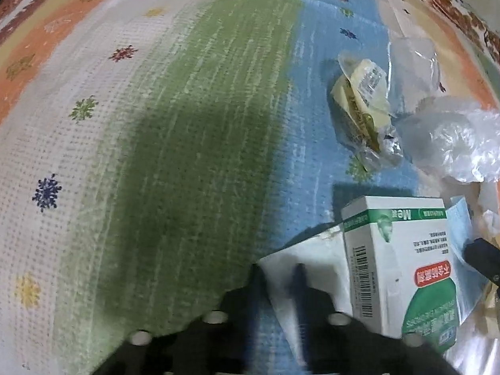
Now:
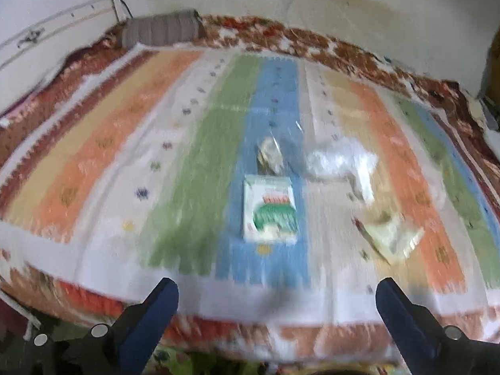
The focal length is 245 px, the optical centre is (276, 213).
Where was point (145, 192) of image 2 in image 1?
[52, 189]
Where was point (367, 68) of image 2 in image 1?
[440, 0]
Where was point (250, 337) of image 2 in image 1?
out of view
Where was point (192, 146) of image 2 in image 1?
[179, 53]
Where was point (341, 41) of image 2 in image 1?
out of view
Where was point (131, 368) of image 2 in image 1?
on the gripper
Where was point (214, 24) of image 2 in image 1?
out of view
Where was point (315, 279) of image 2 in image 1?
out of view
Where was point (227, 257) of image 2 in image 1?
out of view
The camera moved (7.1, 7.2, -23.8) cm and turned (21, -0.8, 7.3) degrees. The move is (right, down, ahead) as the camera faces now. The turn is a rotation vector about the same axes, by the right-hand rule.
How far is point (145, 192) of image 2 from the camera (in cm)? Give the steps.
Same point in image 1: (52, 189)
Lens distortion: too large to triangulate
Depth by eye ~ 33.3 cm
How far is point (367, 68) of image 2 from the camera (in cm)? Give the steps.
Same point in image 1: (440, 0)
Lens distortion: too large to triangulate
Depth by eye ~ 90.6 cm
